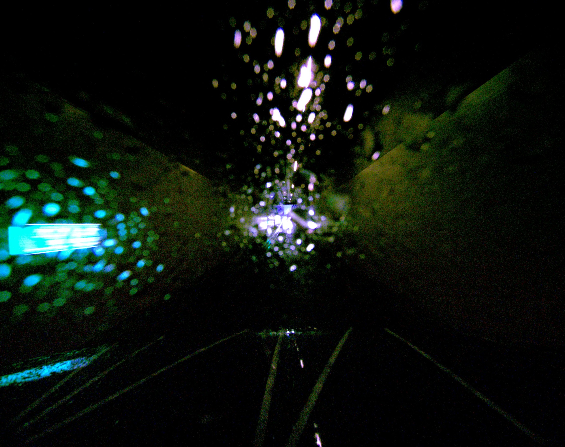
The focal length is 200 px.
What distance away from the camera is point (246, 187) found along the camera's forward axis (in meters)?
12.7

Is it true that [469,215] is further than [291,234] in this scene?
No

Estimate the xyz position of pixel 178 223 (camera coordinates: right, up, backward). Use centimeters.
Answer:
(-250, -1, -483)

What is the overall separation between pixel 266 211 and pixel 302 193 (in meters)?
4.87

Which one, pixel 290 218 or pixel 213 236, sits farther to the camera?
pixel 290 218

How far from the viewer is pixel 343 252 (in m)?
8.01

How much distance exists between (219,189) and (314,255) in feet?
17.8

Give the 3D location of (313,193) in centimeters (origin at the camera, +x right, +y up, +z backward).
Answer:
(272, 261, -1741)

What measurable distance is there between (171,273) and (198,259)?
53.6 inches

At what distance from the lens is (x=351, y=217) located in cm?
690

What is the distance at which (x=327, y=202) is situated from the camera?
1127cm

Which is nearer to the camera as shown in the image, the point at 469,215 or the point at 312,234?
the point at 469,215

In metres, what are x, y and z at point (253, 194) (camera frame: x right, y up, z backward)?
(-2.19, 2.22, -15.22)

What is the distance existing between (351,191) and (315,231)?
9633mm

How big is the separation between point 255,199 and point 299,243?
4.91 meters

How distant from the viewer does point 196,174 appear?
5804mm

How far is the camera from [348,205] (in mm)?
7266

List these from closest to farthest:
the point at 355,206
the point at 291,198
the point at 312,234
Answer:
the point at 355,206, the point at 312,234, the point at 291,198

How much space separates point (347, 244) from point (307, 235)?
13.3m

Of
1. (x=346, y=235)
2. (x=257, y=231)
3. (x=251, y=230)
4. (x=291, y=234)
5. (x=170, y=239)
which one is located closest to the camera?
(x=170, y=239)

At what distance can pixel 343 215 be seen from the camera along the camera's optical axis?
7981mm

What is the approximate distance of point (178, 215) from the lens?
4830 millimetres

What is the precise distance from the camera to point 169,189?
177 inches
